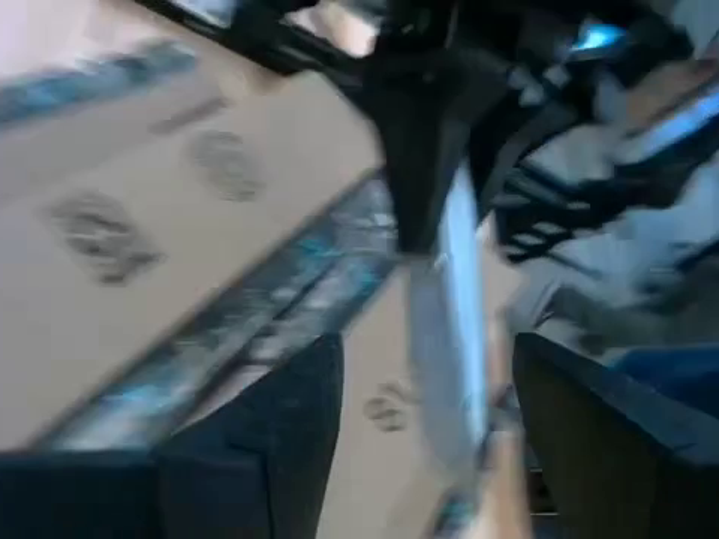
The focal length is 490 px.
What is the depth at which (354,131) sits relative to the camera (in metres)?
0.414

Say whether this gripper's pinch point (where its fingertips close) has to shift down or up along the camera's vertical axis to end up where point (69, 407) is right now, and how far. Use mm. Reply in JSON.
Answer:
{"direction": "down", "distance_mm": 44}

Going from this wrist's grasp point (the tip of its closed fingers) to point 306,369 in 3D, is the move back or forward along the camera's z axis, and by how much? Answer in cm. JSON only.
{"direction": "back", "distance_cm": 2.4}

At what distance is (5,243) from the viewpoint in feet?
0.799

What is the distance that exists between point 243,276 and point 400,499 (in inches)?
6.73

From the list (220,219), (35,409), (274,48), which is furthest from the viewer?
(274,48)

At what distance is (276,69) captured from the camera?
1.823 feet

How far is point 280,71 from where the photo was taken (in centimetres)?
56.0

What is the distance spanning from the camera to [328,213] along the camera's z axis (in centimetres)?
36.8

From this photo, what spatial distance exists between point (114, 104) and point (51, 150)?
72 mm

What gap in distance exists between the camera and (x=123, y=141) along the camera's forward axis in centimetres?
41.5

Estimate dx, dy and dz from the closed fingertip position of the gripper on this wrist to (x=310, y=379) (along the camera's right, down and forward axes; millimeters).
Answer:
(-25, -2, -29)

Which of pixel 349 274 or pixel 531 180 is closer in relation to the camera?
pixel 349 274

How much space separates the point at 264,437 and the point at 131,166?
0.901ft

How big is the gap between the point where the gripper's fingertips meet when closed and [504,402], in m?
0.469

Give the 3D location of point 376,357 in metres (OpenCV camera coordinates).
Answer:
(0.013, 0.062, 0.341)

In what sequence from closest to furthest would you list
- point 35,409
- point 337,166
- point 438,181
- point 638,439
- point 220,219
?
1. point 638,439
2. point 438,181
3. point 35,409
4. point 220,219
5. point 337,166

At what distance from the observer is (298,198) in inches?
14.03

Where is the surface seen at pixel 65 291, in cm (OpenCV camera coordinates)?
(-14.7, 1.1, 25.0)

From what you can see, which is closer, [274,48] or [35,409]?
[35,409]

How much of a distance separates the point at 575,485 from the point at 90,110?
451 millimetres

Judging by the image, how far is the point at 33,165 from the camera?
36.8 cm

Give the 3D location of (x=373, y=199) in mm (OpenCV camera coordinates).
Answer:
(12, -57, 400)

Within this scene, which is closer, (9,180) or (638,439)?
(638,439)

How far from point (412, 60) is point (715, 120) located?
81.0cm

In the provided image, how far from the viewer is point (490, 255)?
1.463ft

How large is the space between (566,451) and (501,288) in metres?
0.367
